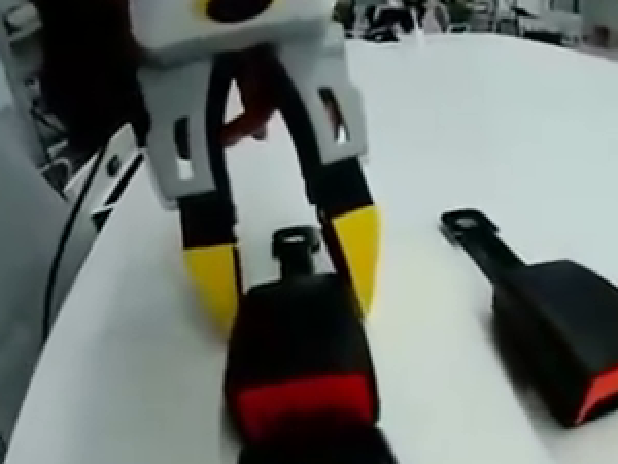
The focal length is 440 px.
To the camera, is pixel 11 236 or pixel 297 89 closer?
pixel 297 89

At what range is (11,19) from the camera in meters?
1.71

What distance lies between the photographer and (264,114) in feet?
0.69

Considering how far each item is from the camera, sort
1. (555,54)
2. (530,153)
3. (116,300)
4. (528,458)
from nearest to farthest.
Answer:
(528,458) → (116,300) → (530,153) → (555,54)

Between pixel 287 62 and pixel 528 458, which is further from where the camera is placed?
pixel 287 62

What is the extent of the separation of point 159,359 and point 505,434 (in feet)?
0.49

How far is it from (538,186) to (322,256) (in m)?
0.17

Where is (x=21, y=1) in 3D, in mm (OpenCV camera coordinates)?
(-1491, -1326, 1708)

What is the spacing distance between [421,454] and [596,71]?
3.275 ft

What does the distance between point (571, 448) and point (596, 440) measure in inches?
0.44

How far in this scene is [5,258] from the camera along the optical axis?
23.1 cm

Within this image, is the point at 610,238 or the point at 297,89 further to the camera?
the point at 610,238

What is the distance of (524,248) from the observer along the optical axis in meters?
0.22

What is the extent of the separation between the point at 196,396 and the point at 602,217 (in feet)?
0.86

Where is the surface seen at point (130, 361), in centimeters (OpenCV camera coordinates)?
(-8.4, 5.8, 18.5)

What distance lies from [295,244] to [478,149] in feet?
0.70

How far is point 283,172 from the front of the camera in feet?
1.18

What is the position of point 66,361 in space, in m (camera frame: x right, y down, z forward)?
(-0.125, 0.061, 0.191)

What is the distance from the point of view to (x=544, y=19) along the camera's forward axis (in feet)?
14.19

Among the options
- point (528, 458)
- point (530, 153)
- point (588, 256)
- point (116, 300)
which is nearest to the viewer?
point (528, 458)

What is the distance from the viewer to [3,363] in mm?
195

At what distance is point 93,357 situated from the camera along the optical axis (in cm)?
19.1

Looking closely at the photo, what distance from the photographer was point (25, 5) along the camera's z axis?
1.73 m
